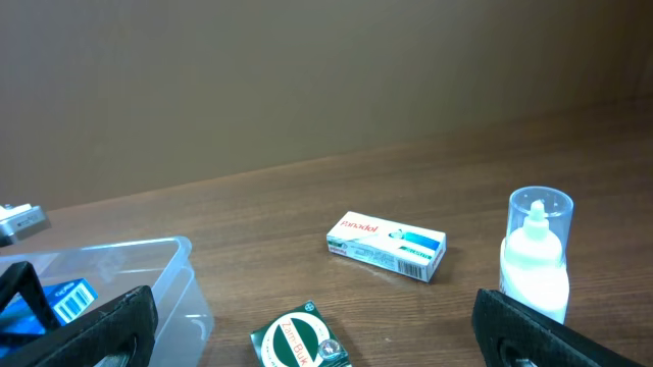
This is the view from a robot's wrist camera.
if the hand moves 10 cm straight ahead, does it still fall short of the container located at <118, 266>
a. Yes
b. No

a

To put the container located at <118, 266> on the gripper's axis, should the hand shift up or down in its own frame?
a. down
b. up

a

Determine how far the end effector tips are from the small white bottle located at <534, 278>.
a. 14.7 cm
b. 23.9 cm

a

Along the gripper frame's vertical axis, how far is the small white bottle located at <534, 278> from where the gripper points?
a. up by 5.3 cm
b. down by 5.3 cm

b

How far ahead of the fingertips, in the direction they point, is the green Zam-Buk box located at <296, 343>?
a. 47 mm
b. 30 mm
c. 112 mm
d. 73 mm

c

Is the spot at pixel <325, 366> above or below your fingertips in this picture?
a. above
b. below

b

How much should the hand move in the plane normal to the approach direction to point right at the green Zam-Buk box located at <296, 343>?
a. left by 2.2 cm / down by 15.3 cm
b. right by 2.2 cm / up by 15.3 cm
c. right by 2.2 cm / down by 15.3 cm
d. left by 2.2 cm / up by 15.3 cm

a

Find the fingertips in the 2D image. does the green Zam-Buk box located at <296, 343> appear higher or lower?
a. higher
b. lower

b

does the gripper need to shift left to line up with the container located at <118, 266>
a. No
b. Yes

b

